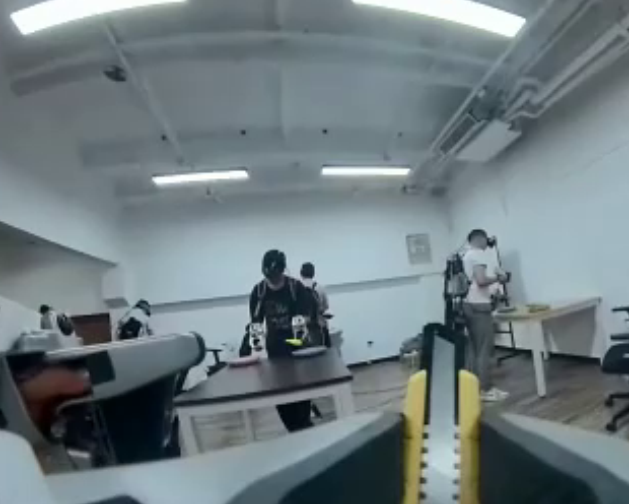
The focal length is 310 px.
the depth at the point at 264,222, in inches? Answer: roughly 204.0 in
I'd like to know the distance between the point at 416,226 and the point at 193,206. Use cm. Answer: roughly 371.7 cm
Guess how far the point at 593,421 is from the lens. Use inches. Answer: roughly 47.8 in
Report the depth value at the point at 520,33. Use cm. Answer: roughly 155.4 cm
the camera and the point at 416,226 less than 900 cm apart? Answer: yes
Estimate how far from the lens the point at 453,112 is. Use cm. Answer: roughly 350.1 cm
